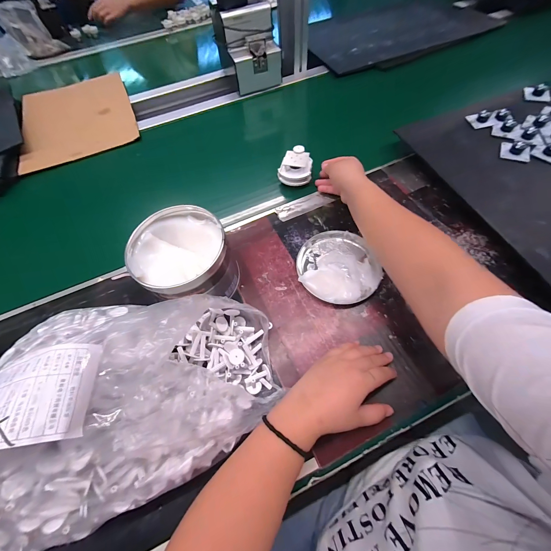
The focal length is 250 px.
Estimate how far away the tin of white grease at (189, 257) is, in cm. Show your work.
Opposite edges: (125, 264), (238, 264)
True size ≈ 16.8 cm
Size in pixels = 238 - 125 = 113 px
Depth = focal length * true size / size in pixels = 250 * 16.8 / 113 = 37.2 cm
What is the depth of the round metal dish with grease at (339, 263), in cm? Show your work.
Opposite edges: (296, 267), (381, 268)
True size ≈ 13.5 cm
Size in pixels = sqrt((381 - 296)^2 + (268 - 267)^2) = 85 px
Depth = focal length * true size / size in pixels = 250 * 13.5 / 85 = 39.7 cm
